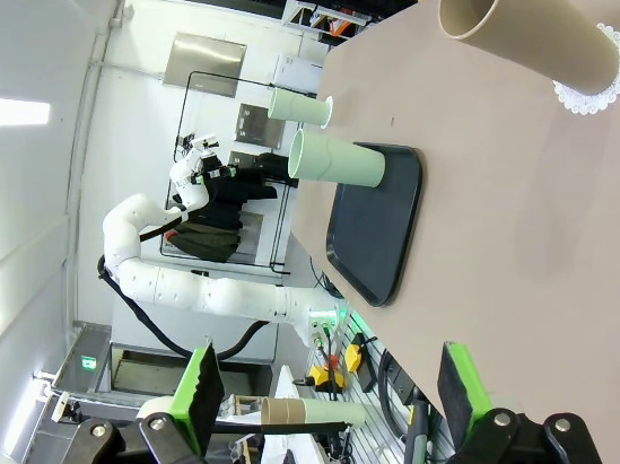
Query: how far between pixel x=153, y=111 and the tray near x=380, y=221
A. 13 feet B. 8 feet
Result: A
Query: Between the brown cup near x=532, y=29 and pixel x=10, y=360, which is further from where the shot was taken?
A. the brown cup near x=532, y=29 B. pixel x=10, y=360
Result: B
Query: Distance between pixel x=238, y=187 and the brown cup near x=532, y=29 please
A. 13 feet B. 4 feet C. 8 feet
Result: A
Query: What depth would a depth sensor at the camera report for pixel x=114, y=58?
A. 6 feet B. 13 feet
Result: B
Query: From where this photo was taken, how far away is the tray near x=380, y=221?
A. 1 foot B. 2 feet
Result: B
Query: 26 feet: is pixel x=153, y=111 farther than that from the camera?
A. No B. Yes
Result: A
Query: Which is nearer to the camera, would you say: pixel x=9, y=371 or pixel x=539, y=374?
A. pixel x=539, y=374 B. pixel x=9, y=371
Result: A
Query: Can you tell how far pixel x=238, y=187 is from the camera?
A. 14 feet B. 7 feet
Result: A
